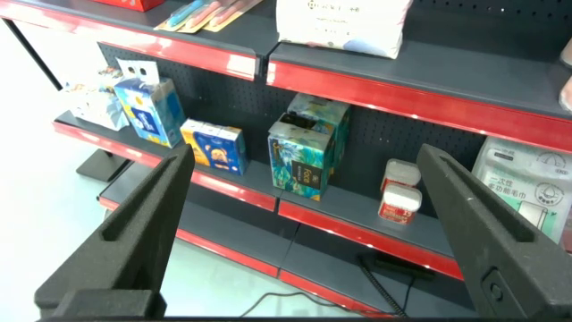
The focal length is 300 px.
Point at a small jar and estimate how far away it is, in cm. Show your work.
Pixel: (399, 206)
Opposite edges: (382, 198), (417, 209)
Span in the image = √((417 - 382)² + (209 - 198)²) = 37 px
Real span ≈ 7.8 cm
Depth = focal length × real span / span in the image = 300 × 7.8 / 37 = 63.2 cm
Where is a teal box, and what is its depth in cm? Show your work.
Pixel: (149, 101)
Opposite edges: (141, 80), (164, 144)
Span in the image = √((164 - 141)² + (144 - 80)²) = 68 px
Real span ≈ 17.7 cm
Depth = focal length × real span / span in the image = 300 × 17.7 / 68 = 78.1 cm
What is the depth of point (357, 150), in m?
0.837
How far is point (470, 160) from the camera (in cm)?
73.9
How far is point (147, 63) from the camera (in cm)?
72.9
